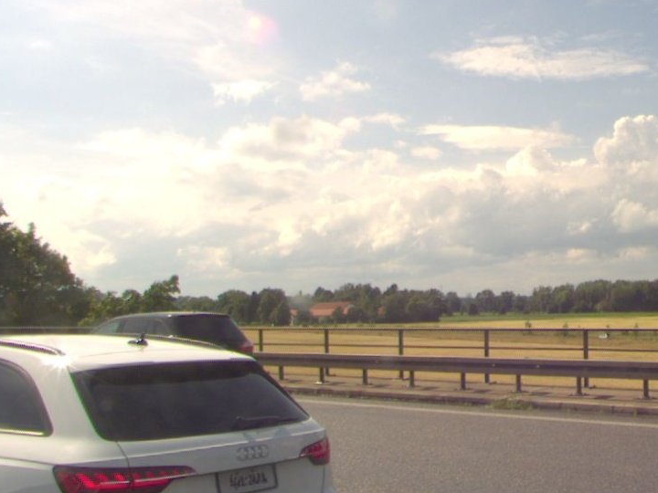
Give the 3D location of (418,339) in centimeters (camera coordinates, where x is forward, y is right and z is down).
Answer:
(1932, 195, 192)

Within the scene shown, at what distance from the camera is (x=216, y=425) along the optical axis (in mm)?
4378

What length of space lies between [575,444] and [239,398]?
5.91 metres

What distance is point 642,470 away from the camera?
833cm

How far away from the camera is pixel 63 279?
159 ft

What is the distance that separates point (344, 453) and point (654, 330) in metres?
11.9

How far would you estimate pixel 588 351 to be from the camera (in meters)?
16.3

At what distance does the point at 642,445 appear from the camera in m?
9.97

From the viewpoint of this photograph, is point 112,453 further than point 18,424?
No

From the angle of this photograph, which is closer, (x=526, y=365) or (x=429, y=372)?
(x=526, y=365)

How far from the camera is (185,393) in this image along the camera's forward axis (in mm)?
4957

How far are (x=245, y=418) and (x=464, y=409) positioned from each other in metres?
10.8

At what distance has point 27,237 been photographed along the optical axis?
4762cm

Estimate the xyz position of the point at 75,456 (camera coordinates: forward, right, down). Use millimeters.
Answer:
(4156, -1075, 891)

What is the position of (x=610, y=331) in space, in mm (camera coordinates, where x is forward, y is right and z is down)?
(15984, 5189, 1499)

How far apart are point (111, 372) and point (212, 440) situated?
0.61 metres

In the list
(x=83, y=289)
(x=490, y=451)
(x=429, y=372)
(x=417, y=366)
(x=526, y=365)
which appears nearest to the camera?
(x=490, y=451)

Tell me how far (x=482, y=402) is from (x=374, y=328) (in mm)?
4901

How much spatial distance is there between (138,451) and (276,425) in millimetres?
714

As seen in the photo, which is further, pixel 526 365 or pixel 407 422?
pixel 526 365

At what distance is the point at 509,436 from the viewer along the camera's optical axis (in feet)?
36.5

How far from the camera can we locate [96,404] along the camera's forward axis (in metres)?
4.28

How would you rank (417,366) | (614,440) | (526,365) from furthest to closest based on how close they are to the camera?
1. (417,366)
2. (526,365)
3. (614,440)
